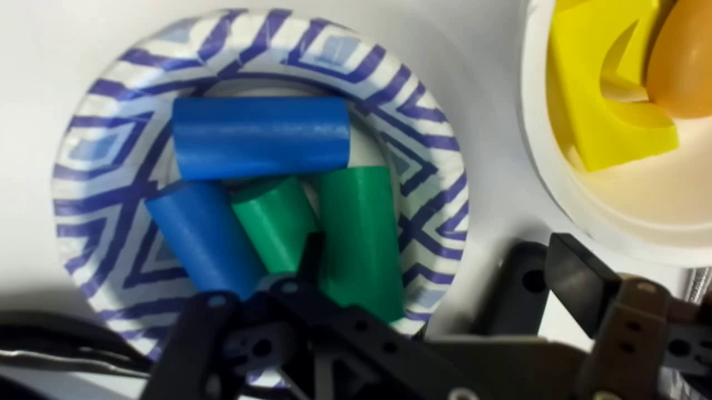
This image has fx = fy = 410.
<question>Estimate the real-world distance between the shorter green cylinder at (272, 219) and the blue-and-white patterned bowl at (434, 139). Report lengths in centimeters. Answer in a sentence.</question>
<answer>The 3D distance between the shorter green cylinder at (272, 219) and the blue-and-white patterned bowl at (434, 139) comes to 6.6 centimeters.</answer>
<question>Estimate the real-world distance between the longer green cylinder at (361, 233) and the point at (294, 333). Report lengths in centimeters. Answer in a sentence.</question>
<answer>The 3D distance between the longer green cylinder at (361, 233) and the point at (294, 333) comes to 5.6 centimeters.</answer>
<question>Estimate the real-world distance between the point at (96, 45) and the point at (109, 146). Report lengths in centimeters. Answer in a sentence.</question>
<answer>The 3D distance between the point at (96, 45) and the point at (109, 146) comes to 5.0 centimeters.</answer>
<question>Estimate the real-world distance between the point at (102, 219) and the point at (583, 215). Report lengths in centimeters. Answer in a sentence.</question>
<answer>The 3D distance between the point at (102, 219) and the point at (583, 215) comes to 16.9 centimeters.</answer>
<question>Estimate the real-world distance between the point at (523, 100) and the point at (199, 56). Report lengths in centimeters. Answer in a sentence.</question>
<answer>The 3D distance between the point at (523, 100) and the point at (199, 56) comes to 9.8 centimeters.</answer>
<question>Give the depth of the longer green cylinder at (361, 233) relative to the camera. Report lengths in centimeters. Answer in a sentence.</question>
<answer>The range from the camera to the longer green cylinder at (361, 233) is 15.5 centimeters.</answer>
